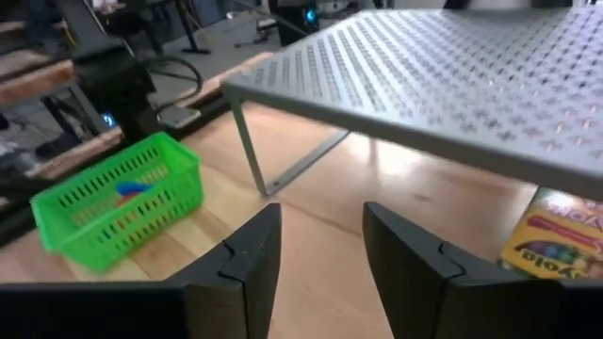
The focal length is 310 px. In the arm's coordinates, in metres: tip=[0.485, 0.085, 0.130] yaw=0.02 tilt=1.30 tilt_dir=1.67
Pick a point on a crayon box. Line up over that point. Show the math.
Crayon box: pixel (560, 238)
Going straight down, the gripper lands at: (331, 228)
Gap right in the image ≈ 0.139 m
Gap up in the image ≈ 0.062 m (measured in the arm's xy plane; from this camera angle, the point appears below the landing spot)
Image right, in the arm's axes = (cos(yaw), sin(yaw)) = (cos(0.02), sin(0.02)) = (1.000, 0.020)
Image up, in the arm's axes = (-sin(yaw), cos(yaw)) = (-0.020, 1.000)
Move = gap right × image right + gap up × image up = 0.139 × (1.000, 0.020) + 0.062 × (-0.020, 1.000) = (0.138, 0.065) m
New position = tip + move = (0.485, 0.085) + (0.138, 0.065) = (0.623, 0.150) m
Distance to move = √(0.138² + 0.065²) = 0.153 m
Lined up already (within 0.02 m)? 0.153 ≥ 0.02, so no
